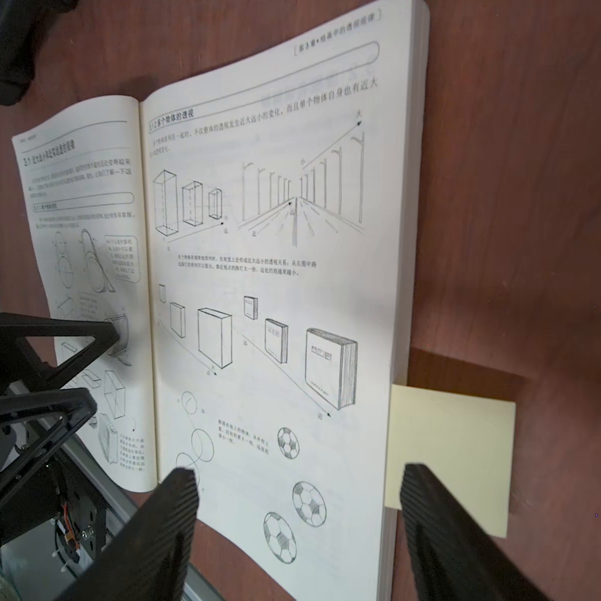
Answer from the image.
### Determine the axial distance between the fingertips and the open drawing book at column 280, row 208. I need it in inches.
4.4 in

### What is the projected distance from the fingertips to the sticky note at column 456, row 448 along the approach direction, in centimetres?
3.2 cm

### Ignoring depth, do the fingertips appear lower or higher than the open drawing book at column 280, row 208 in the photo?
lower

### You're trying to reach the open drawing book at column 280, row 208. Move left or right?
left

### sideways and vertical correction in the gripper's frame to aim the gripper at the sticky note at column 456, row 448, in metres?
right: 0.060 m, down: 0.022 m

